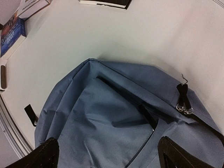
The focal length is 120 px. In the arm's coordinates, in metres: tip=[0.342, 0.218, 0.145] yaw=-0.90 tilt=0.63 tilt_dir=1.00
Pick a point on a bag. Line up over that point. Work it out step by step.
Bag: pixel (116, 118)
Where the gripper would land: (125, 122)
Error right in the picture: about -0.016 m
Error up in the picture: about 0.007 m
Picture right, in the arm's axes = (cos(yaw), sin(yaw)) = (cos(-0.90), sin(-0.90)) = (0.622, -0.783)
Picture up, in the arm's axes = (-sin(yaw), cos(yaw)) = (0.783, 0.622)
Move = error right * picture right + error up * picture up = -0.016 * (0.622, -0.783) + 0.007 * (0.783, 0.622) = (-0.004, 0.017) m
Target = tip + move = (0.342, 0.218) + (-0.004, 0.017) = (0.338, 0.235) m
Distance to move = sqrt((-0.004)^2 + 0.017^2) = 0.017 m
Already lined up (within 0.02 m)? 0.017 < 0.02, so yes
